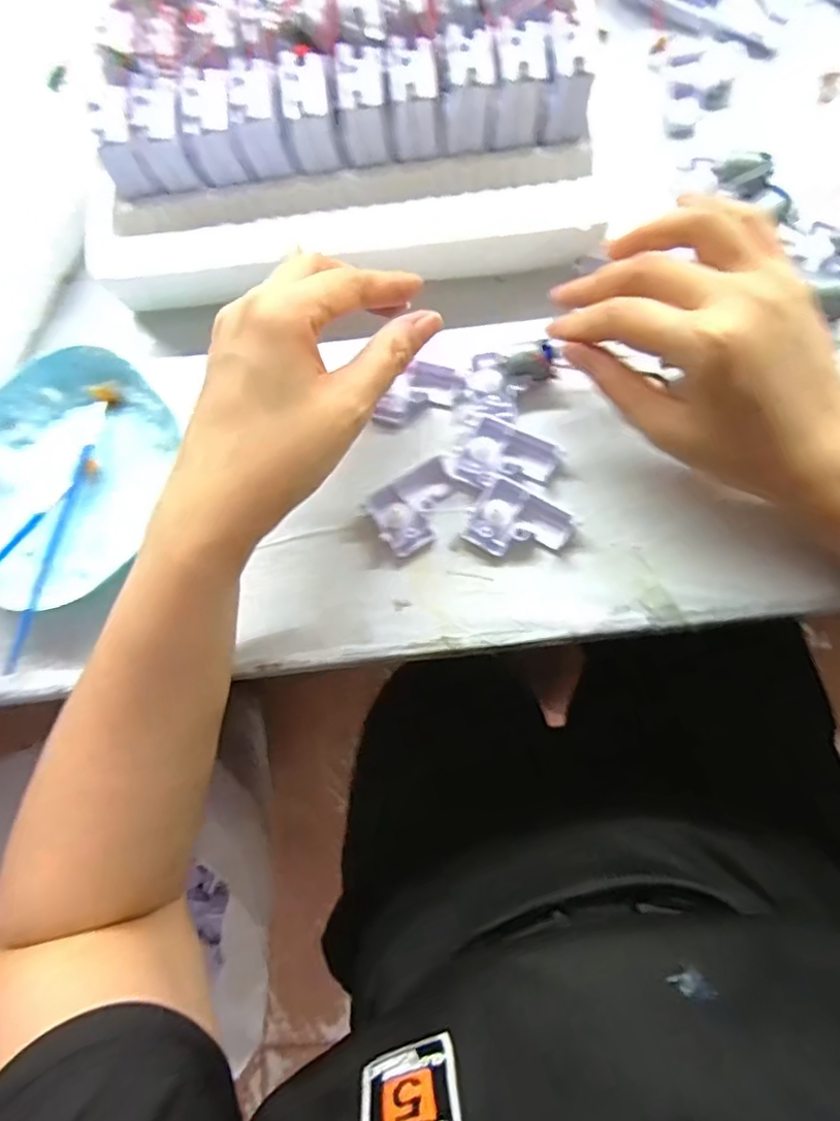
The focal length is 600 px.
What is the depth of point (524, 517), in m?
0.294
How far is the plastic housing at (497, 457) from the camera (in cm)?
30.7
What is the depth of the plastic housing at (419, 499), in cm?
30.7
